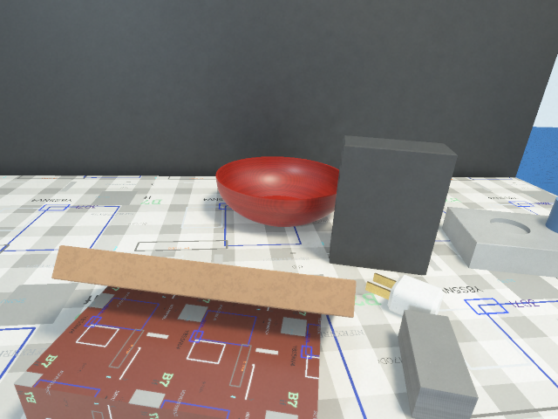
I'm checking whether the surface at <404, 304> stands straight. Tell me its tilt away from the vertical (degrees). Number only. 1
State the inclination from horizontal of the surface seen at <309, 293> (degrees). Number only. 53
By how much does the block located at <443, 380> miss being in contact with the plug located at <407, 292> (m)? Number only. 0.010
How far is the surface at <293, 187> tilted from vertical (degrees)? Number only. 51
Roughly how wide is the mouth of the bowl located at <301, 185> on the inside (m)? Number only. 0.122
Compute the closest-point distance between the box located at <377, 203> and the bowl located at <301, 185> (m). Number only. 0.011
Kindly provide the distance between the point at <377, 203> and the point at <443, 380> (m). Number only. 0.120
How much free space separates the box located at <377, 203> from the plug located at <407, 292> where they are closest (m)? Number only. 0.023
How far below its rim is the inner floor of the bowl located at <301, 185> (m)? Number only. 0.036
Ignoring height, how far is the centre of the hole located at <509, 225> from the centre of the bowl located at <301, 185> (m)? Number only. 0.199
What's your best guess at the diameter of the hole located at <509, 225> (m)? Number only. 0.030
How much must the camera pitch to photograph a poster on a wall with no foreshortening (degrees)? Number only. 24
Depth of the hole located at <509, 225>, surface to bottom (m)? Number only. 0.004
